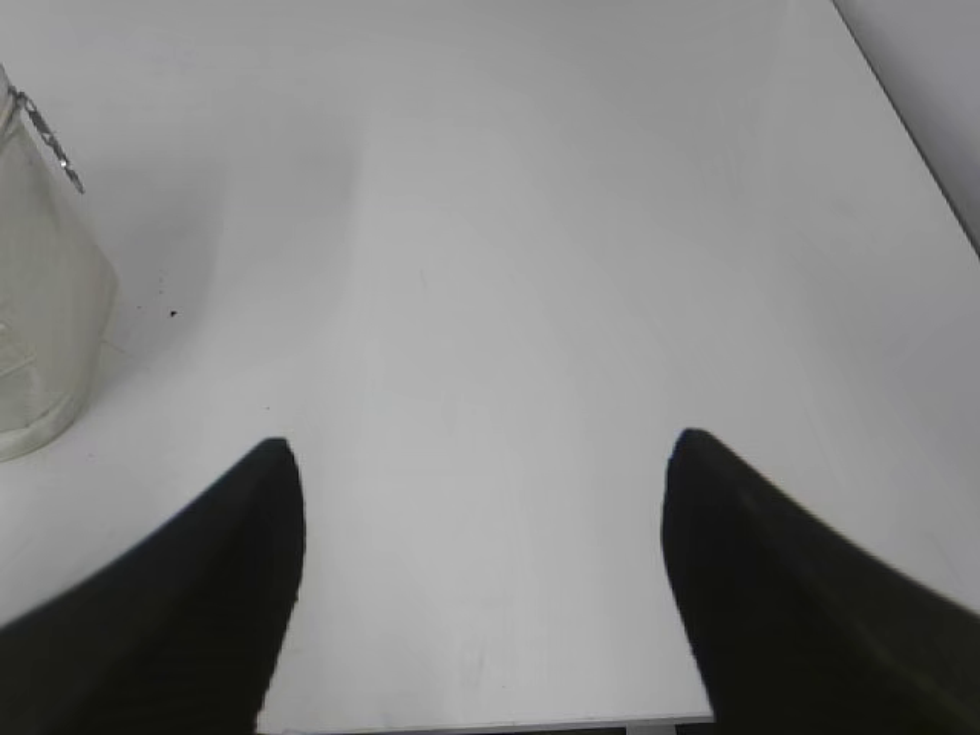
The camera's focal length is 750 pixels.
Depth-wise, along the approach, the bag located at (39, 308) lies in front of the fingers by 0.216 m.
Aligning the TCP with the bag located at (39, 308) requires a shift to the left.
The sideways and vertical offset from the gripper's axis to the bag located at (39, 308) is 0.193 m to the left and 0.053 m down.
